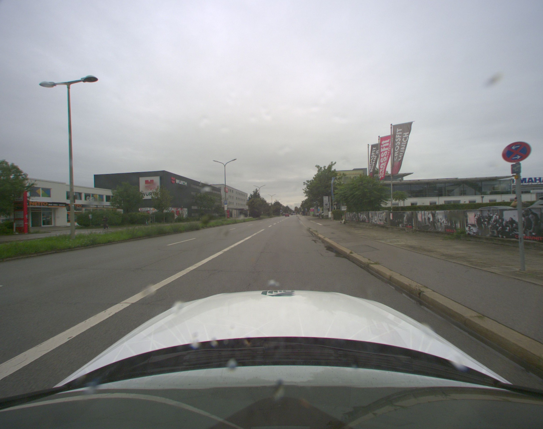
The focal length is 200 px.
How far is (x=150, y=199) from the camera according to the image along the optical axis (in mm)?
48798

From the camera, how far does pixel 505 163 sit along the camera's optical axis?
14.1 feet

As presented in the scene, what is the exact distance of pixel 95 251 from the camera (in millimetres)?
9555

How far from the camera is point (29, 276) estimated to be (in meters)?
5.61

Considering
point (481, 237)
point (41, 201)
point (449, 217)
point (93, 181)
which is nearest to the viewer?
point (481, 237)

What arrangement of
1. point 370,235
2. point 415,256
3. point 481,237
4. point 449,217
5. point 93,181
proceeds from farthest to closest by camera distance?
point 93,181 → point 370,235 → point 449,217 → point 481,237 → point 415,256

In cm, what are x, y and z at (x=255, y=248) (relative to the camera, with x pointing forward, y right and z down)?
(979, -96, 167)

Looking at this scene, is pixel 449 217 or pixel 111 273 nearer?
pixel 111 273

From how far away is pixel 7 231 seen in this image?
19.5 metres

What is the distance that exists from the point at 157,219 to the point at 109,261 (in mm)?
38801

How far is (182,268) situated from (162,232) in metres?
10.6

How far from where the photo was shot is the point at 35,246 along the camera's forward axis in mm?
8195

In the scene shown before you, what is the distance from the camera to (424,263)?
17.8ft

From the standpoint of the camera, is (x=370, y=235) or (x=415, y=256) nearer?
(x=415, y=256)

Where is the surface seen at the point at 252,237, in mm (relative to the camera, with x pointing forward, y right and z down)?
(14530, -1638, 1730)

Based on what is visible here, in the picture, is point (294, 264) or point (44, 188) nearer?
point (294, 264)

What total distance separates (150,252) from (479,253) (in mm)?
12049

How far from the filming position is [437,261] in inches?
216

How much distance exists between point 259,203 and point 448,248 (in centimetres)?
4759

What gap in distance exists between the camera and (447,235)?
8.89 metres

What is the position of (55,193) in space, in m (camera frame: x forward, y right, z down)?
(35.15, -38.00, -3.40)

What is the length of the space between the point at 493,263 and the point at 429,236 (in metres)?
5.33

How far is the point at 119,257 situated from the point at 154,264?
2.56 meters
